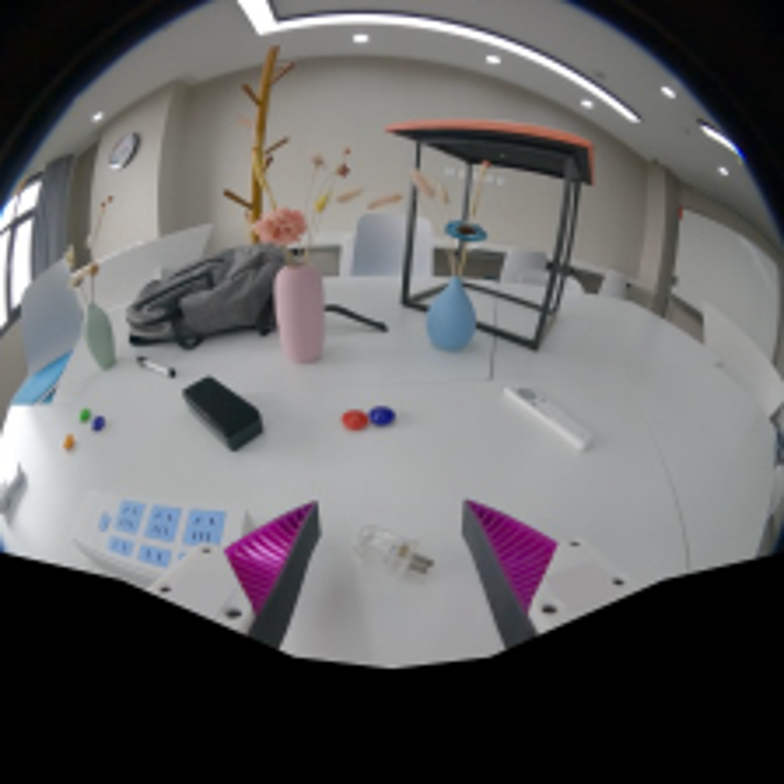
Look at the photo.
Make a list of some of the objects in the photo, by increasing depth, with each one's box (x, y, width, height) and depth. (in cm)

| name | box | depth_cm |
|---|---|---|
| red plastic button | [343, 410, 25, 20] | 35.7 |
| blue plastic button | [371, 406, 25, 21] | 36.5 |
| white remote control | [504, 388, 88, 64] | 38.2 |
| pink vase | [273, 262, 53, 102] | 41.3 |
| blue vase | [427, 276, 49, 74] | 51.1 |
| gray backpack | [126, 245, 158, 105] | 51.8 |

